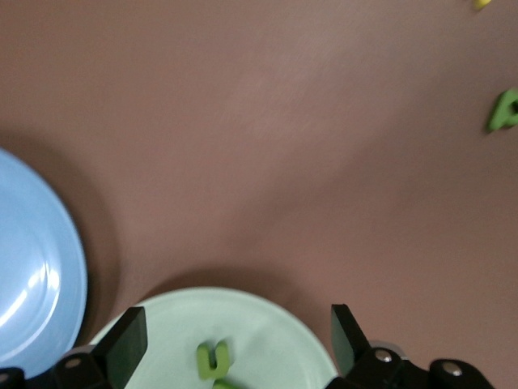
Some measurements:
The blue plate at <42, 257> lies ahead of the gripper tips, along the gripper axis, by 64 millimeters.
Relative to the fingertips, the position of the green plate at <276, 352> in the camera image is lower.
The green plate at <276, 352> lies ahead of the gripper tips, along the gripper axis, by 63 millimeters.
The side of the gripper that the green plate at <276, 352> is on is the right.
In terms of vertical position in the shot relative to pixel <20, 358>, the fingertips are further up.
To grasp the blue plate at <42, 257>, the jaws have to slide left.
